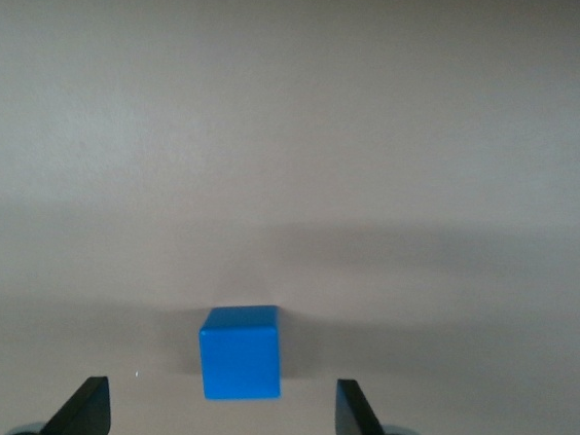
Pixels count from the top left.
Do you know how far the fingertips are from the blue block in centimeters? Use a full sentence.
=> The distance separating the blue block from the fingertips is 9.3 cm.
